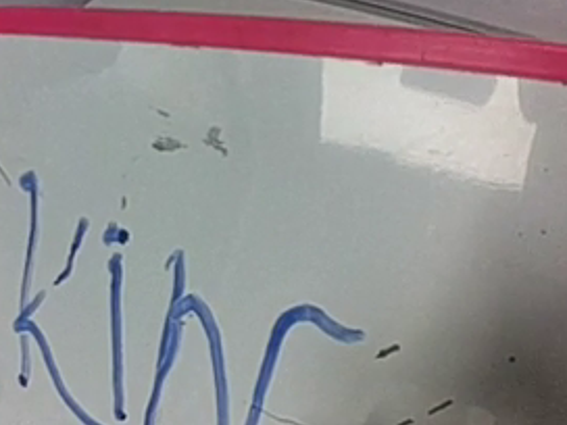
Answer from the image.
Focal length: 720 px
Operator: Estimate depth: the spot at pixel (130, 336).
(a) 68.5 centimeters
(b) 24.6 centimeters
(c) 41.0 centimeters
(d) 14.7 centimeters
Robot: d
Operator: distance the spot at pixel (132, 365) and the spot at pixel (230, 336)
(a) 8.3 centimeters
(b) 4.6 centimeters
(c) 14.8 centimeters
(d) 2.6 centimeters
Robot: d
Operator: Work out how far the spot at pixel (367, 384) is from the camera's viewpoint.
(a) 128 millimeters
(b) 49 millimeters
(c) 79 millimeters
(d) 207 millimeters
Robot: a
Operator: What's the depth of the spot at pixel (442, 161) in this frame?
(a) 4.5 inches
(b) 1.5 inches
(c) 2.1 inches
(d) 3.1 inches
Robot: a
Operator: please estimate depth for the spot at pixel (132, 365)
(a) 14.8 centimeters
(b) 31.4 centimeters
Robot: a
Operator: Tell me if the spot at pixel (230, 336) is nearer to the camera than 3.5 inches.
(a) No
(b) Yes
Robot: a
